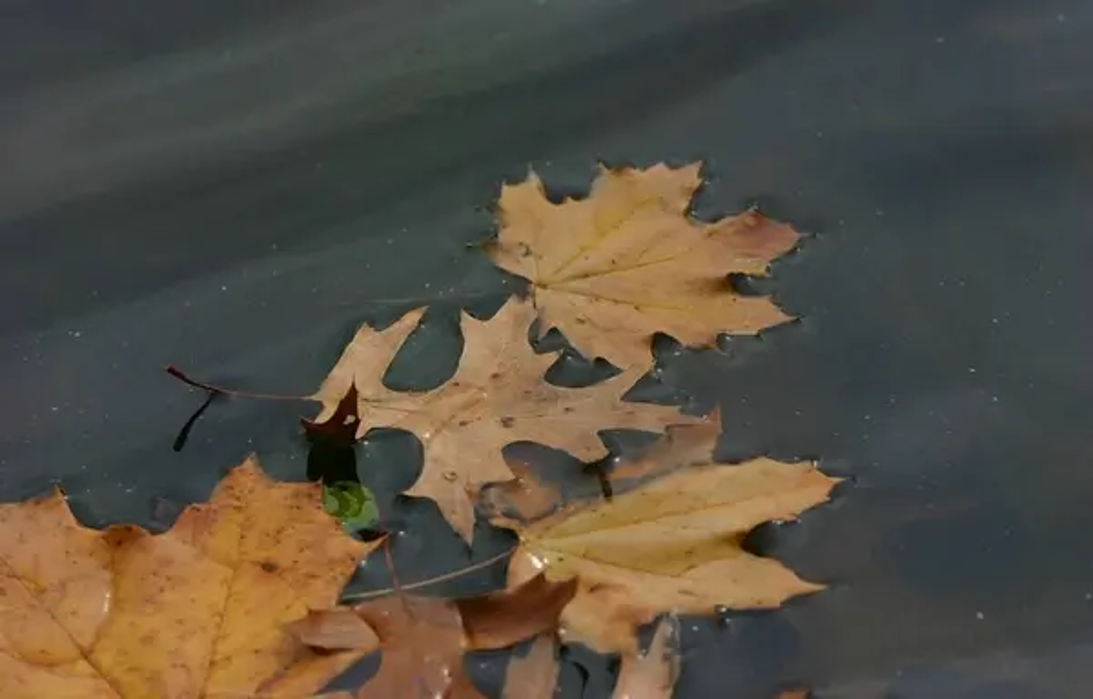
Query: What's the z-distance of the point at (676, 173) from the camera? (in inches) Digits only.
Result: 26.7
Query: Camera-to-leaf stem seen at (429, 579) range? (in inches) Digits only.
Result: 23.6
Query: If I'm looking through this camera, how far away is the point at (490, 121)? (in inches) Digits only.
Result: 27.6
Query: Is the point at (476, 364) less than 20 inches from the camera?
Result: nope
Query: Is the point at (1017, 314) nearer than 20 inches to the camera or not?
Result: nope
